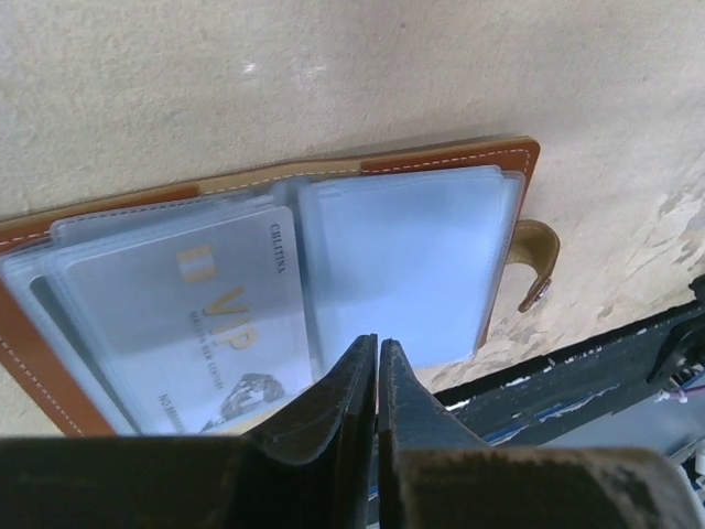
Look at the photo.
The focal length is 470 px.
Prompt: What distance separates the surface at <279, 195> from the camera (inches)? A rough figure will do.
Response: 5 in

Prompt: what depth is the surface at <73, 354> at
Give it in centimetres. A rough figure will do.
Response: 13 cm

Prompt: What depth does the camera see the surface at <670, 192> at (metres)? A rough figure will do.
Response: 0.22 m

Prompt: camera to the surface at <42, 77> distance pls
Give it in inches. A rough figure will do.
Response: 4 in

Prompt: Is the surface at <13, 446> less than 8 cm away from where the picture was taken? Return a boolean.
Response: true

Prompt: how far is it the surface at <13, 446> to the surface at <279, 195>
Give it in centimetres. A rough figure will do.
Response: 10 cm

